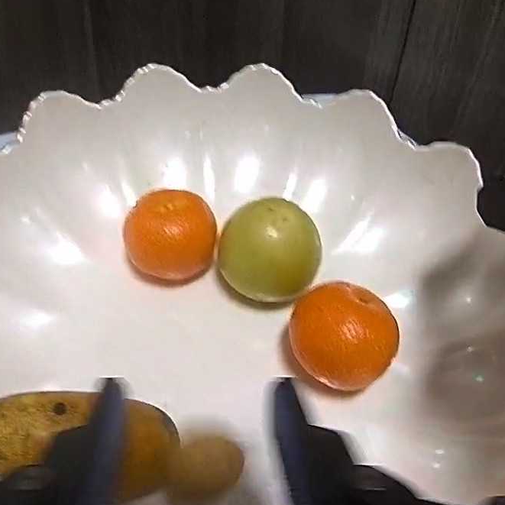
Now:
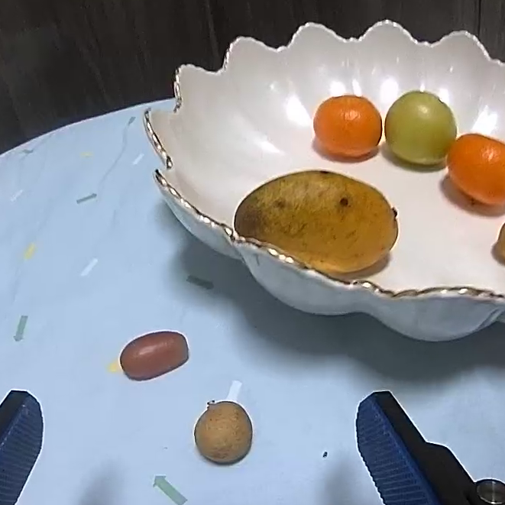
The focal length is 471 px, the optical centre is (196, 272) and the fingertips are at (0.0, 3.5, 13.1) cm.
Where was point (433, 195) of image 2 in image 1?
[265, 356]
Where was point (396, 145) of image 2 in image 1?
[229, 274]
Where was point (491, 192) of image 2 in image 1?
[340, 381]
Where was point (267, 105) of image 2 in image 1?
[76, 190]
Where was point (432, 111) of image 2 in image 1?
[285, 235]
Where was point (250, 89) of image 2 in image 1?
[55, 168]
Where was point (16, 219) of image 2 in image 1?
out of view
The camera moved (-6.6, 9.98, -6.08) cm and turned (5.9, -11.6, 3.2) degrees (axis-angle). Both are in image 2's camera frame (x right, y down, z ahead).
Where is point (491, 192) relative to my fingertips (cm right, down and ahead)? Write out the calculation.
Match in image 1: (340, 381)
Lens distortion: too large to triangulate
Depth ≈ 21.8 cm
Right of the camera ≈ 16.1 cm
Down from the camera ≈ -4.3 cm
Offset = (right, down, depth) - fingertips = (16.1, -4.3, 21.8) - (0.0, 3.5, 13.1) = (16.1, -7.8, 8.7) cm
Between the fingers? no
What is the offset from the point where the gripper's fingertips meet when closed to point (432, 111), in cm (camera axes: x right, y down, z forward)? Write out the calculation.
Match in image 1: (285, 235)
Lens distortion: too large to triangulate
Depth ≈ 24.8 cm
Right of the camera ≈ 14.3 cm
Down from the camera ≈ -9.7 cm
Offset = (right, down, depth) - fingertips = (14.3, -9.7, 24.8) - (0.0, 3.5, 13.1) = (14.3, -13.2, 11.7) cm
Between the fingers? no
